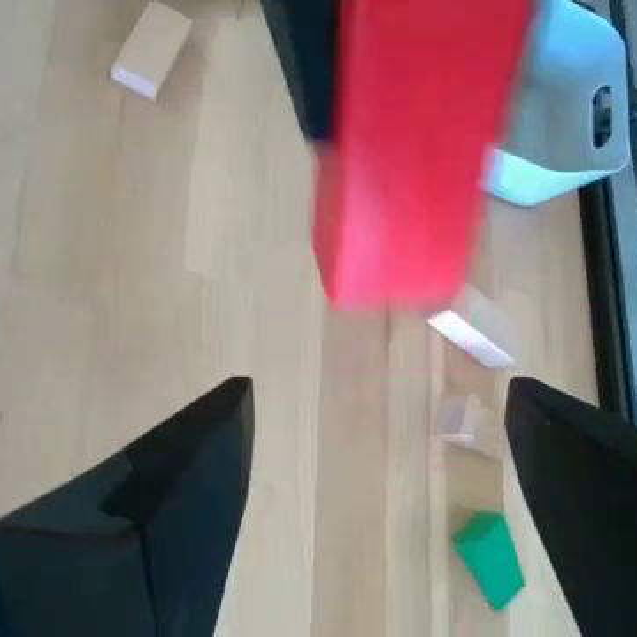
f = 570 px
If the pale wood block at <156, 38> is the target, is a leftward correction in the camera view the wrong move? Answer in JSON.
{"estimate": "no"}
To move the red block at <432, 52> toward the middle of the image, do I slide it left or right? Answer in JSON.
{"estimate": "left"}
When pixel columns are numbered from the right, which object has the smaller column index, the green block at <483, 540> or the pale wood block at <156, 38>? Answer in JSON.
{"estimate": "the green block"}
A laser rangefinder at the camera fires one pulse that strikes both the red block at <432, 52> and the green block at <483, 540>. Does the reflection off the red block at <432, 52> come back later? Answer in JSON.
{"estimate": "no"}
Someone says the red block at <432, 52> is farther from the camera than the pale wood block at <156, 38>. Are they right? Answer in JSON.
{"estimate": "no"}
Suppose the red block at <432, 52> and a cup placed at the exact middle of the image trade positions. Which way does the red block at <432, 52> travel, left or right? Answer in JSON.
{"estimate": "left"}
